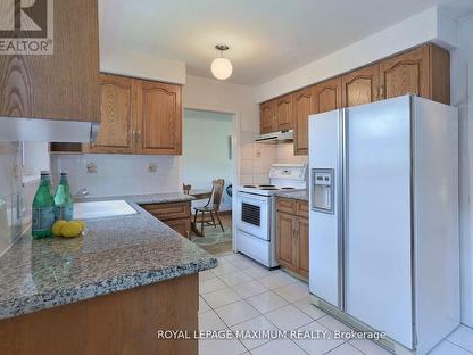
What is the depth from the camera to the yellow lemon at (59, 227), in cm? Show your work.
Edges: (61, 219), (55, 236)
Real span across the view ≈ 7.3 cm
Span in the image = √((61 - 55)² + (236 - 219)²) = 18 px
Focal length ≈ 280 px
Distance from the camera = focal length · real span / span in the image = 280 · 7.3 / 18 = 113.6 cm
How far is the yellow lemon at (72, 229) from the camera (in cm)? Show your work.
Edges: (60, 229), (84, 229)
Real span across the view ≈ 9.9 cm
Span in the image = 84 - 60 = 24 px
Distance from the camera = focal length · real span / span in the image = 280 · 9.9 / 24 = 115.5 cm
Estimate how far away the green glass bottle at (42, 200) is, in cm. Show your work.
Edges: (44, 170), (42, 238)
Real span across the view ≈ 28.7 cm
Span in the image = √((44 - 42)² + (238 - 170)²) = 68 px
Distance from the camera = focal length · real span / span in the image = 280 · 28.7 / 68 = 118.2 cm
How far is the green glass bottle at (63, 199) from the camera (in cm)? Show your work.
Edges: (61, 172), (66, 220)
Real span across the view ≈ 23.5 cm
Span in the image = √((66 - 61)² + (220 - 172)²) = 48 px
Distance from the camera = focal length · real span / span in the image = 280 · 23.5 / 48 = 137.1 cm
